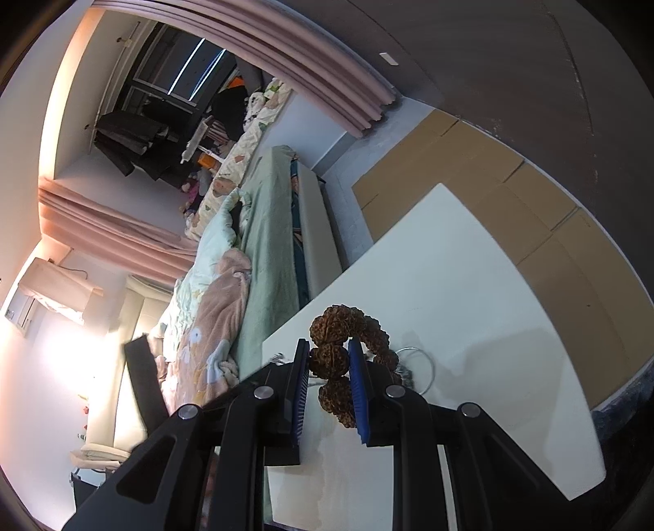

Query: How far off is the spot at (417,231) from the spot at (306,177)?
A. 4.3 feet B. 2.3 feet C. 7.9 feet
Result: A.
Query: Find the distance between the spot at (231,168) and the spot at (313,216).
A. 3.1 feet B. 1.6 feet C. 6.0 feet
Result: A.
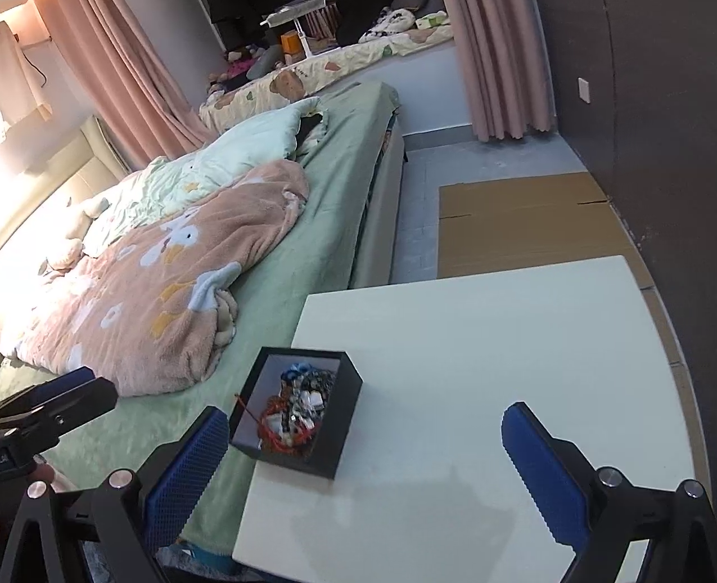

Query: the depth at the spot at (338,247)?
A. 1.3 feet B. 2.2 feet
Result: B.
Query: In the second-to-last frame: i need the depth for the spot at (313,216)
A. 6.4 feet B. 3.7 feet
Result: B.
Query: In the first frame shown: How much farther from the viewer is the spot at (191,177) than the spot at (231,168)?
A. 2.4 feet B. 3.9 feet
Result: A.
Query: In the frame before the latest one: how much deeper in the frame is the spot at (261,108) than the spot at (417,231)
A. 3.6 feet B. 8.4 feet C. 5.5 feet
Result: A.
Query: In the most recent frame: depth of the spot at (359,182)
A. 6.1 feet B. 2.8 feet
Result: B.
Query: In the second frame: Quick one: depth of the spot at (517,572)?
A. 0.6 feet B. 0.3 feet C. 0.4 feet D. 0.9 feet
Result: A.
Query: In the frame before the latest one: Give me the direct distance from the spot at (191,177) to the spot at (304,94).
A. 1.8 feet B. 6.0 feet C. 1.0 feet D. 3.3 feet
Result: B.
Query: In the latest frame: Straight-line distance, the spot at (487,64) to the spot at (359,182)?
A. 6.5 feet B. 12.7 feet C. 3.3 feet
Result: C.
